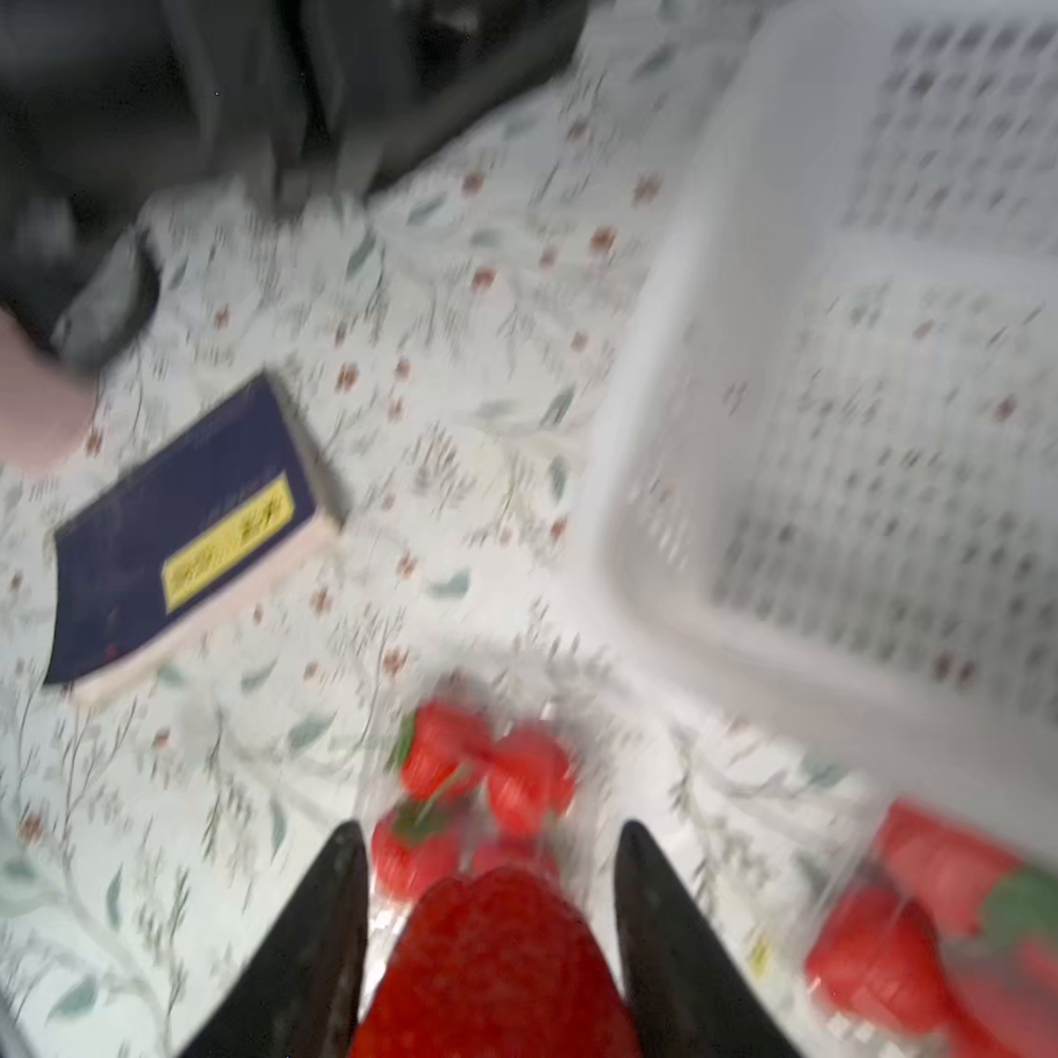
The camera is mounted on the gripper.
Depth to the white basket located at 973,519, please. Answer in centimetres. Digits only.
25.4
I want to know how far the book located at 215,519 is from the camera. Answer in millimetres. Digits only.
356
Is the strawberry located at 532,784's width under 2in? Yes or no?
yes
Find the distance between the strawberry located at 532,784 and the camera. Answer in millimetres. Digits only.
244
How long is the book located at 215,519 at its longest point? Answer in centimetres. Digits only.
18.8
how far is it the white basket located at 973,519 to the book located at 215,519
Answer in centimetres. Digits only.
38.7
